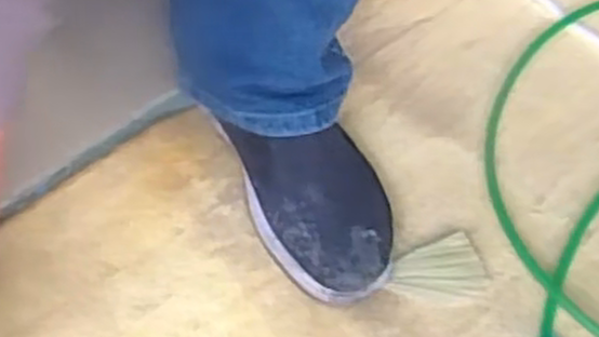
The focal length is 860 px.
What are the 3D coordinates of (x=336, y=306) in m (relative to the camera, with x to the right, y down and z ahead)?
(0.028, 0.106, 0.665)

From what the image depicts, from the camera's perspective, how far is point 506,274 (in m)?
0.687

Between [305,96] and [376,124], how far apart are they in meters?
0.125

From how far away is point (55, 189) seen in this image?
717 mm

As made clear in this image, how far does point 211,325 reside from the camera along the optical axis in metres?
0.648

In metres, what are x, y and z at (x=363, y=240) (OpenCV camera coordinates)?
(0.050, 0.056, 0.675)

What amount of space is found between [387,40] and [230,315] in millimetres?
334

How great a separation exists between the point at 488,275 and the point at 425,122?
171mm

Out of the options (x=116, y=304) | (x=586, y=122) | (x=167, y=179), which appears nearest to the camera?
(x=116, y=304)

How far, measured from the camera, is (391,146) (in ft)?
2.532

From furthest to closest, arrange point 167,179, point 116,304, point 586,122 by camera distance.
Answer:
point 586,122
point 167,179
point 116,304

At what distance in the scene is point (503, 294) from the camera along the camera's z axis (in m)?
0.677

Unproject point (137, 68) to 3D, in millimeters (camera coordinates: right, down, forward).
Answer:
(-141, -87, 741)

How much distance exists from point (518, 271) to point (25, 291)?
0.385 meters

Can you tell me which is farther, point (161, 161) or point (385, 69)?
point (385, 69)

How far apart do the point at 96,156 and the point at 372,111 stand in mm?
254

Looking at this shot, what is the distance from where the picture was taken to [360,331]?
656mm

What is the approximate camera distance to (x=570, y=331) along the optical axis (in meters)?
0.657

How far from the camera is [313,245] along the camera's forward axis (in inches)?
26.33

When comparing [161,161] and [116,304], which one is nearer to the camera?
[116,304]

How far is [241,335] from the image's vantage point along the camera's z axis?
0.645m

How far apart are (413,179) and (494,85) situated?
0.483ft

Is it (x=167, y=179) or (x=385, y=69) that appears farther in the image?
(x=385, y=69)
